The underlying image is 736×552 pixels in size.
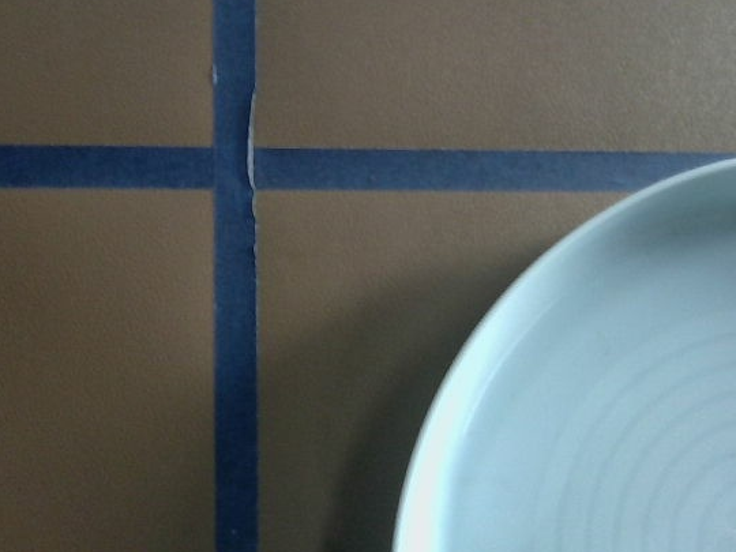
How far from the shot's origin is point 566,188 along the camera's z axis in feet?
0.514

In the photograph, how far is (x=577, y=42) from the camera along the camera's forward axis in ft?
0.515

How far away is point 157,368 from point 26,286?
1.39 inches

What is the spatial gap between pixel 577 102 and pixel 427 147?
0.128 feet

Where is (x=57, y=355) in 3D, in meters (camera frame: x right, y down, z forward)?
(-0.072, 0.018, 0.151)

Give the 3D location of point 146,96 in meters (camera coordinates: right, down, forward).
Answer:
(-0.052, -0.042, 0.152)

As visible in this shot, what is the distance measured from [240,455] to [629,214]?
0.342 feet

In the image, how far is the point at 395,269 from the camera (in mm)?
155

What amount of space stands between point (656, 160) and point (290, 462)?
0.381 ft

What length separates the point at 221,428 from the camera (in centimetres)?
15.1

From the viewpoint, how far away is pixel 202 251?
15.2 cm

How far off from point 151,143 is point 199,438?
2.76 inches

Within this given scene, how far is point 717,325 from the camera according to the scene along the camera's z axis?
15.2 centimetres

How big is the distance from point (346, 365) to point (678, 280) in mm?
81

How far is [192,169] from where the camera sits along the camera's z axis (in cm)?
15.2

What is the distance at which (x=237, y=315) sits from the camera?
0.152 metres

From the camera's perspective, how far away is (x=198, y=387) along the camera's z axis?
0.152 metres

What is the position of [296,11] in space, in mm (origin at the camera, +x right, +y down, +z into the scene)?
(-17, -63, 154)
